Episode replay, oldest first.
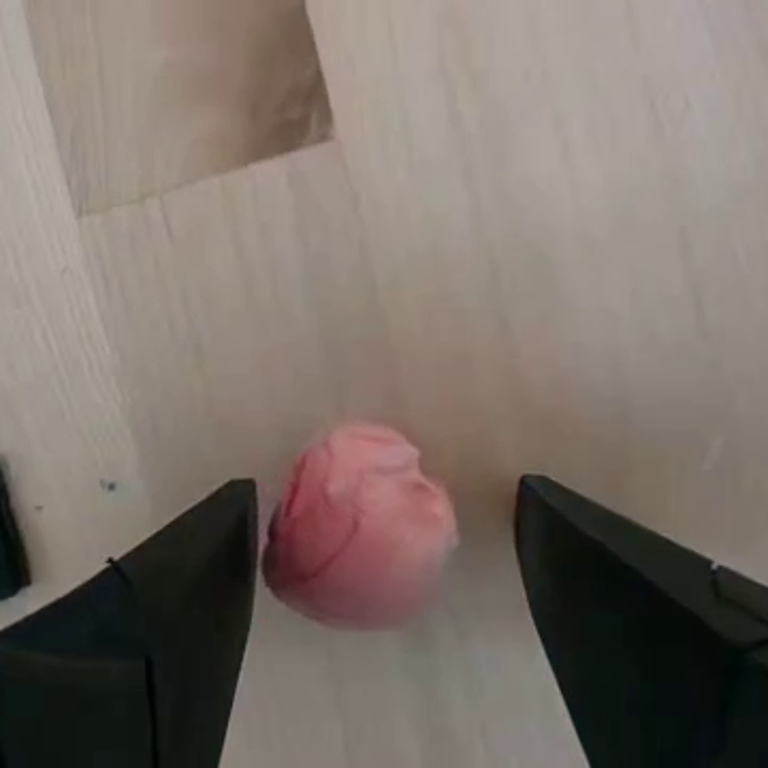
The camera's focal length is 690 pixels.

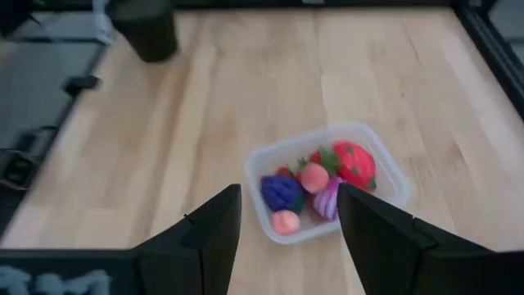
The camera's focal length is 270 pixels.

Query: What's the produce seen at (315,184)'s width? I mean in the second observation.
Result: Maybe 31mm.
